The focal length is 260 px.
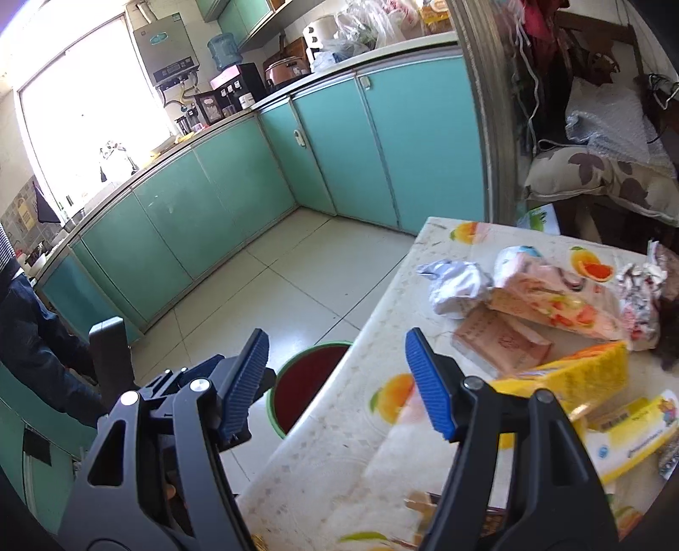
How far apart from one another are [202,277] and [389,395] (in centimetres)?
148.1

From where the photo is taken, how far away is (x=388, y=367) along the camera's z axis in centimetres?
23.3

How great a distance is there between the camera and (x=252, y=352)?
0.094 m

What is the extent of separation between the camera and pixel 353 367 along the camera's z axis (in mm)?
245

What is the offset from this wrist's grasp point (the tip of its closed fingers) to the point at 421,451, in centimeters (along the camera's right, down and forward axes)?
(6.5, 11.2, 3.3)

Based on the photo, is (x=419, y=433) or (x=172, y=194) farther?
(x=172, y=194)

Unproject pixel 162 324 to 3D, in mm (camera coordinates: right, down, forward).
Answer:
(-1021, 343, 1245)

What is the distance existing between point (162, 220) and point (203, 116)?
758mm

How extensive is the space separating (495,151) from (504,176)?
0.051m

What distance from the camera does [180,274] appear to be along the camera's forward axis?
1.320 metres

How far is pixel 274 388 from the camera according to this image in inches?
18.69

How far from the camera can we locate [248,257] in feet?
4.723

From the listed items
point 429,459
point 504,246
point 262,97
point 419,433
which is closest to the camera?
point 429,459

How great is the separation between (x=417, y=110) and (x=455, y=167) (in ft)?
0.683

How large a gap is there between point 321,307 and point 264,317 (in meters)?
0.250

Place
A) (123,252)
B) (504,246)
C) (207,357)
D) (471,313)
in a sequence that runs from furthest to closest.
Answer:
1. (123,252)
2. (207,357)
3. (504,246)
4. (471,313)

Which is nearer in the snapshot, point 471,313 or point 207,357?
point 471,313

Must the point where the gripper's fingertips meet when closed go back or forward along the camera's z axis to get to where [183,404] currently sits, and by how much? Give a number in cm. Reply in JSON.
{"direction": "back", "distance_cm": 7.0}

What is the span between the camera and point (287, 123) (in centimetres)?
114.0

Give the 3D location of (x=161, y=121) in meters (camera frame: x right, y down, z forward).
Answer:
(-1.216, -0.997, 1.284)

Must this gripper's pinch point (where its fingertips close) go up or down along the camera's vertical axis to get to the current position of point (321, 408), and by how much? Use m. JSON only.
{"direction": "down", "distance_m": 0.099}

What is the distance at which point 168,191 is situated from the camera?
1.135m

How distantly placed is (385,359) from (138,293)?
4.943 feet

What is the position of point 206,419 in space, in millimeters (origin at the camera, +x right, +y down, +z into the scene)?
(-39, 46, 60)

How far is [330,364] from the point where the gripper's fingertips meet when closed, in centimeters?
47.4

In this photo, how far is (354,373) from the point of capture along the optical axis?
0.240 meters

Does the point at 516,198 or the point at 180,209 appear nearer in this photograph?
the point at 516,198
